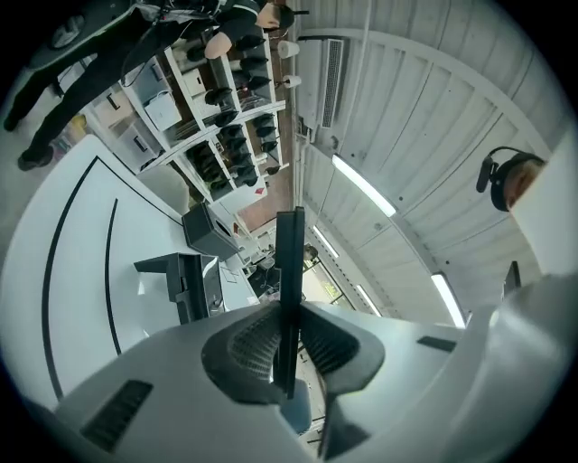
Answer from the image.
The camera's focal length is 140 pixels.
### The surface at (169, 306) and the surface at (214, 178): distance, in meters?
Roughly 1.893 m in a straight line.

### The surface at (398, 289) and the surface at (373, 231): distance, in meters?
Roughly 1.566 m in a straight line.

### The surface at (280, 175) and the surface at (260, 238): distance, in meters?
Roughly 2.505 m in a straight line.

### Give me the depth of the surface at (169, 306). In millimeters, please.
The surface at (169, 306) sits about 174 mm away.

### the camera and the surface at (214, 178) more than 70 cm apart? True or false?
true

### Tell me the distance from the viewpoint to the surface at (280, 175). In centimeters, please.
Its depth is about 340.6 cm.

